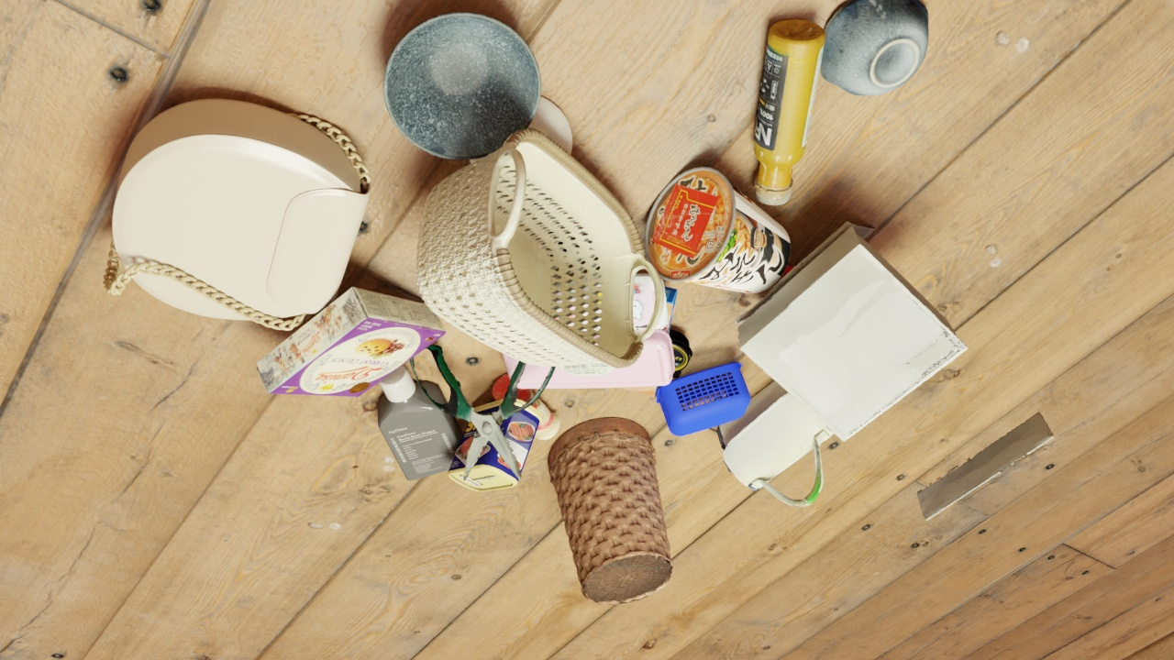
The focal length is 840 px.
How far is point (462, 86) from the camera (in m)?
0.722
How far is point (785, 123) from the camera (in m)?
0.821
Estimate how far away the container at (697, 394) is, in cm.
109.2
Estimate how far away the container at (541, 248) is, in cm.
80.4
